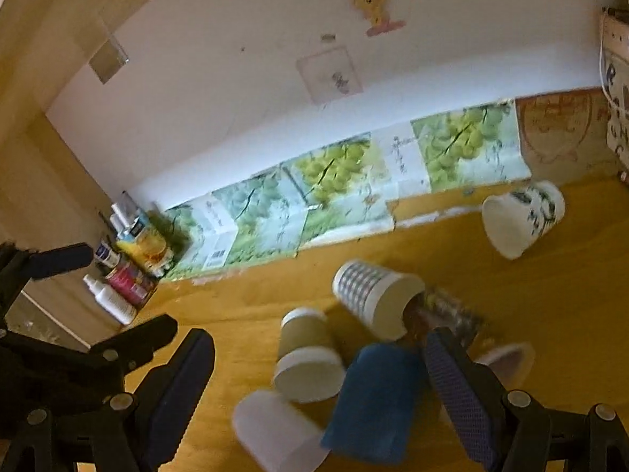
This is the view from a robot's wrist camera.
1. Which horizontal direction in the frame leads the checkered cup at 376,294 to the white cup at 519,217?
right
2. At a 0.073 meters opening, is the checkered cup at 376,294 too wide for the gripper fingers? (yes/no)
no
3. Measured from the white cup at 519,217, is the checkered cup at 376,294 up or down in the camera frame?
down
